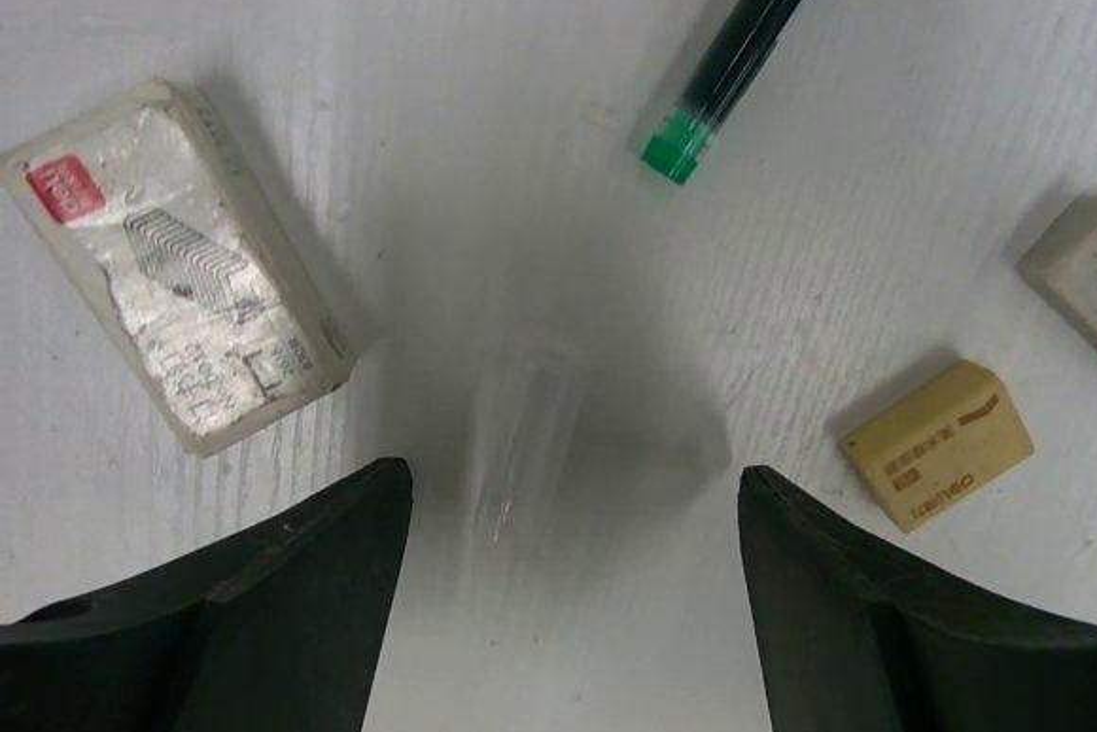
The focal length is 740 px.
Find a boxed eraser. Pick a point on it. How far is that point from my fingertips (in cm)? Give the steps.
Where the fingertips would meet: pixel (570, 478), depth ≈ 14.9 cm
Boxed eraser: pixel (140, 193), depth ≈ 11.2 cm
Forward = object depth - fingertip depth = 11.2 - 14.9 = -3.7 cm
Right of the fingertips ≈ -6.4 cm
Down from the fingertips ≈ -4.7 cm
Distance = √(forward² + right² + down²) = √((-3.7)² + (-6.4)² + (-4.7)²) = 8.8 cm
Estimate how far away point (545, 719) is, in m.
0.175
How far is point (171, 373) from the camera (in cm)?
12.1
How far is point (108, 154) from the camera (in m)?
0.109
